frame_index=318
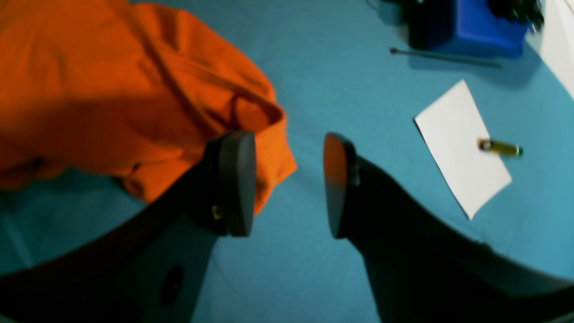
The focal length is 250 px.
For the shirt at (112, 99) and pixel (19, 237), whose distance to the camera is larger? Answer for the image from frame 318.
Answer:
Pixel (19, 237) sits farther back.
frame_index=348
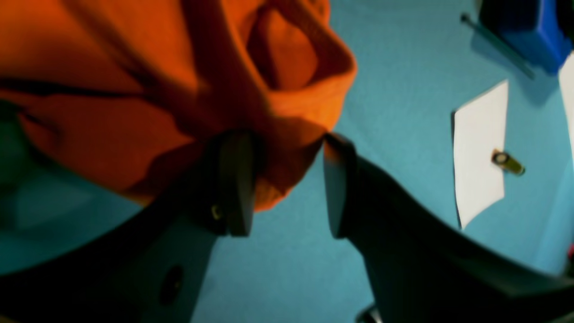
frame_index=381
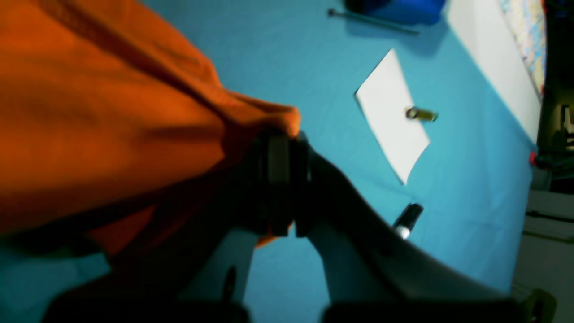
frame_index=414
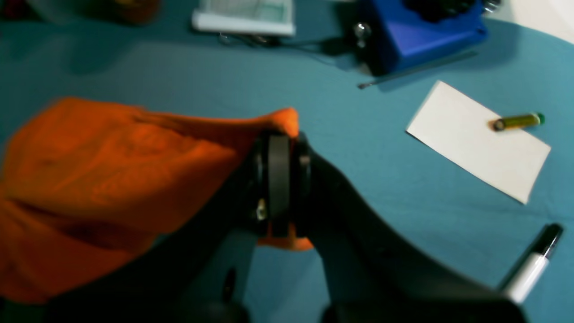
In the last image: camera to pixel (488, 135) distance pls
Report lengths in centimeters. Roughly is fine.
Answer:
About 27 cm.
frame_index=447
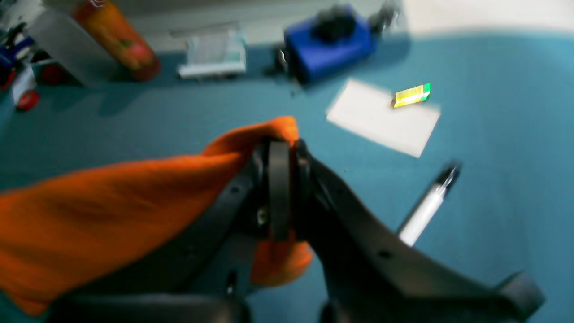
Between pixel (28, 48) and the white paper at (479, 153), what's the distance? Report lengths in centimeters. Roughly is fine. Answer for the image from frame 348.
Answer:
The distance is about 33 cm.
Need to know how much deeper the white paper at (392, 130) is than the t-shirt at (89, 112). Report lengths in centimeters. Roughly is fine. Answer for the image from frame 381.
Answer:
Roughly 17 cm.
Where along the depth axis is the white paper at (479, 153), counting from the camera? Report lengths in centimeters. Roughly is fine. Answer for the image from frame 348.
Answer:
Estimated at 25 cm.
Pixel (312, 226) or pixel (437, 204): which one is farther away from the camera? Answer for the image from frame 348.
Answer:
Pixel (437, 204) is further away.
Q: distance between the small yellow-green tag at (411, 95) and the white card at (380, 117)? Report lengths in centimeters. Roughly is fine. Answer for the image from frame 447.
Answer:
Around 6 cm.
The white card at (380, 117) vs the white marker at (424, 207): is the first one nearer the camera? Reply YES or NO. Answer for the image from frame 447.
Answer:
NO
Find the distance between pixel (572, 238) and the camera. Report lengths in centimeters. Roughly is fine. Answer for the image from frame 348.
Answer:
45 cm, roughly.
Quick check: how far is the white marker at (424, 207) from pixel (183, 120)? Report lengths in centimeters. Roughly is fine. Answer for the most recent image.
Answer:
Around 37 cm, point to point.
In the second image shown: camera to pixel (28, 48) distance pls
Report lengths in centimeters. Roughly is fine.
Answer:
8 cm, roughly.
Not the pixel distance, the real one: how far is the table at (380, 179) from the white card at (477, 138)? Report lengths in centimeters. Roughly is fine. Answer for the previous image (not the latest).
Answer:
~12 cm
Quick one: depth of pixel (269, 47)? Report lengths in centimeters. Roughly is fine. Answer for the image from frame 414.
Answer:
It's about 29 cm away.
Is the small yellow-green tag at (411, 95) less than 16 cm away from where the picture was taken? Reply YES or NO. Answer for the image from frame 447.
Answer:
NO
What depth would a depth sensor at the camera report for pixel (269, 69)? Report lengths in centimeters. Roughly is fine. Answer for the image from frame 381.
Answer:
That's 18 cm.
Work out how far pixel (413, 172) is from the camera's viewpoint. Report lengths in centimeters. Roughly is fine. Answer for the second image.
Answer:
It's 21 cm away.
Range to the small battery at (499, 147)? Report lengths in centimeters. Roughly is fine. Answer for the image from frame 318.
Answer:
Close to 27 cm.
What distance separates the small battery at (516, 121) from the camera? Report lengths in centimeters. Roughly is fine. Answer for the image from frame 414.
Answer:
26 cm from the camera.
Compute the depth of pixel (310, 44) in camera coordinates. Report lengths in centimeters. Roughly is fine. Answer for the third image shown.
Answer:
Depth: 20 cm.
